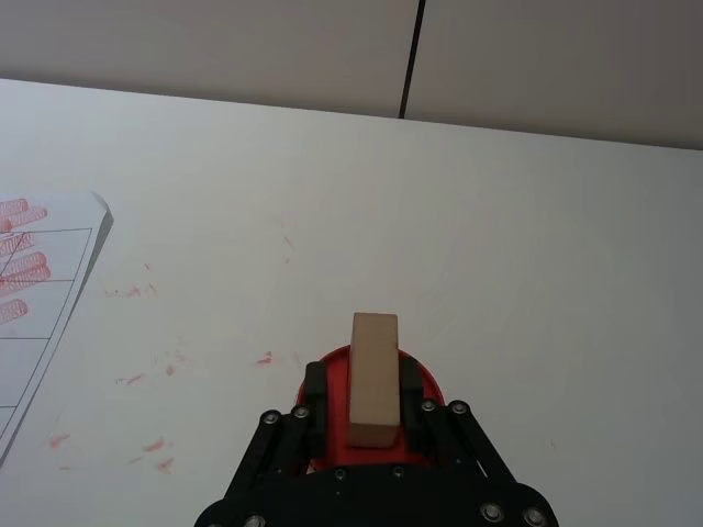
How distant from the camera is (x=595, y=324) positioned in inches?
9.01

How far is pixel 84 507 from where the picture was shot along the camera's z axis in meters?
0.168

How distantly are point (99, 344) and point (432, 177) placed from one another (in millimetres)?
212

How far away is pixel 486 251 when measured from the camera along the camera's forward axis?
0.252 m

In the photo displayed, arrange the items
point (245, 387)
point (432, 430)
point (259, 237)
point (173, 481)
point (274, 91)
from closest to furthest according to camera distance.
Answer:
point (432, 430)
point (173, 481)
point (245, 387)
point (259, 237)
point (274, 91)

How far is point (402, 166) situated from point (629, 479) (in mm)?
206

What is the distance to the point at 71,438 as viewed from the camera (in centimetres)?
18.4

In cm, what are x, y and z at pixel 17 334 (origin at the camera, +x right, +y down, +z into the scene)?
(-16.3, 3.4, 20.8)

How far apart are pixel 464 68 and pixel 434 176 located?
3.23 inches

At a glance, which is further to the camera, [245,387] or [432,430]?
[245,387]

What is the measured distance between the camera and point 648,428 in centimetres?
19.8

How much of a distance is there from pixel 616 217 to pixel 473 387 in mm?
156

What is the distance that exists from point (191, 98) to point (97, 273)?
154mm

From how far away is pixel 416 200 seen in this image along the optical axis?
10.63 inches

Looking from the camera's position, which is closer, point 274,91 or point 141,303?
point 141,303

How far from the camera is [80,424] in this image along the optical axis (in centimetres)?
18.7

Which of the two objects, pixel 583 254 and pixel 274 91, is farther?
pixel 274 91

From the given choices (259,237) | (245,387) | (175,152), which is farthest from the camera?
(175,152)

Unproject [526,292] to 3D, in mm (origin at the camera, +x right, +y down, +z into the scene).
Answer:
(96, 16, 238)

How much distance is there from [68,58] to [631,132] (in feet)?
1.407

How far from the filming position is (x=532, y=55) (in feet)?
0.931

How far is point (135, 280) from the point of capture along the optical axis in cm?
22.7

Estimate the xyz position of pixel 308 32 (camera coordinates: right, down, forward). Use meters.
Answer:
(-0.030, -0.157, 0.291)
